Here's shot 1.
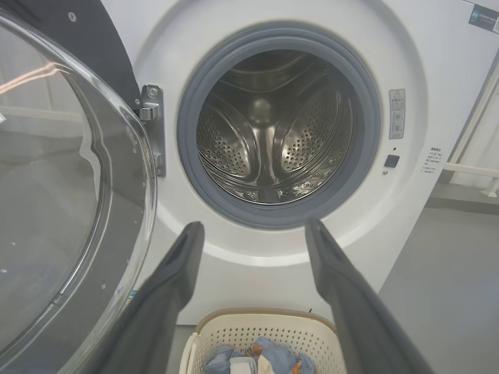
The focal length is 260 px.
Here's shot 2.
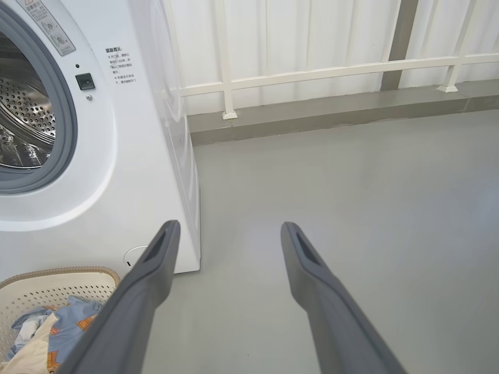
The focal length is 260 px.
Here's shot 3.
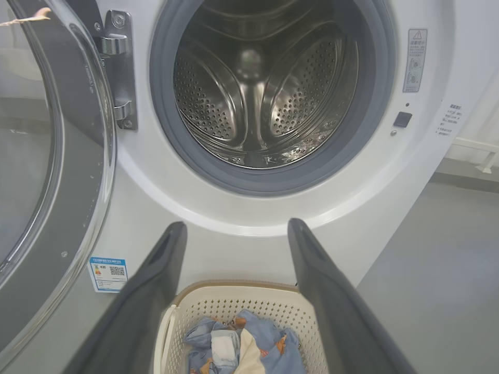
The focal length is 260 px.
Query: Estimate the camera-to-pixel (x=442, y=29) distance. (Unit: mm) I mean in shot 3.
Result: The distance between the lens and pixel (x=442, y=29) is 301 millimetres.
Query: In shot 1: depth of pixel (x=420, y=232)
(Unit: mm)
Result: The distance between the lens and pixel (x=420, y=232) is 1079 millimetres.
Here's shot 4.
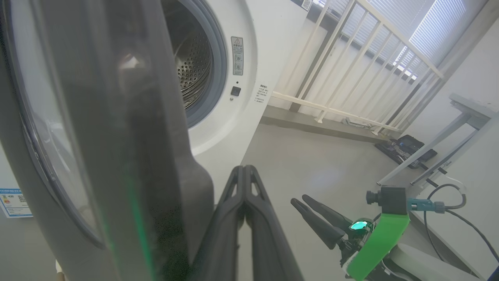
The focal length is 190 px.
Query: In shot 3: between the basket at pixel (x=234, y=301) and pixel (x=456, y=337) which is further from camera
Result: Between pixel (x=456, y=337) and the basket at pixel (x=234, y=301), the one that lies farther from the camera is pixel (x=456, y=337).
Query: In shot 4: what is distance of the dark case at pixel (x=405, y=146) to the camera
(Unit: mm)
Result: The distance from the camera to the dark case at pixel (x=405, y=146) is 1795 millimetres.
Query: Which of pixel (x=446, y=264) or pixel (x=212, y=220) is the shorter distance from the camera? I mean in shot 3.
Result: Of the two, pixel (x=446, y=264) and pixel (x=212, y=220), the one nearest the camera is pixel (x=212, y=220).
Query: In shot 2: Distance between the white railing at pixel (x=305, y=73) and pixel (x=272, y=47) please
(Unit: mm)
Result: The distance separating the white railing at pixel (x=305, y=73) and pixel (x=272, y=47) is roughly 188 millimetres.
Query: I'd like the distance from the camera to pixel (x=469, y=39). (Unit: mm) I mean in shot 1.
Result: The estimated depth of pixel (x=469, y=39) from the camera is 322 millimetres.
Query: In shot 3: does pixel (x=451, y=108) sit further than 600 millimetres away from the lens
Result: nope
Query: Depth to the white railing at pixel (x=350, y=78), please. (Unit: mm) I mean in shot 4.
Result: Measured from the camera, the white railing at pixel (x=350, y=78) is 1533 millimetres away.
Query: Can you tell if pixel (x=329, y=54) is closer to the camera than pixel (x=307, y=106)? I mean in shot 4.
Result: yep
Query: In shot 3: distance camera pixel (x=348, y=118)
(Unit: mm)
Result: The camera sees pixel (x=348, y=118) at a depth of 399 millimetres.
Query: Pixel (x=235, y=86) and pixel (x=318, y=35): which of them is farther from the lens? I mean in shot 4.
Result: Between pixel (x=235, y=86) and pixel (x=318, y=35), the greater distance from the camera belongs to pixel (x=318, y=35).
